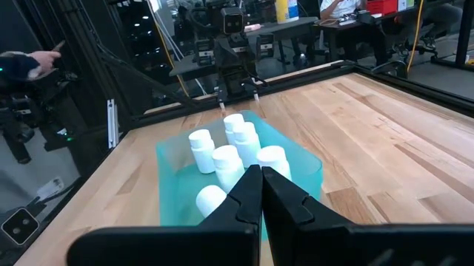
Based on the photo, the length of the bottle seen at (203, 147) is estimated at 7.7 centimetres.
From the image, the width of the bottle seen at (203, 147) is estimated at 3.8 centimetres.
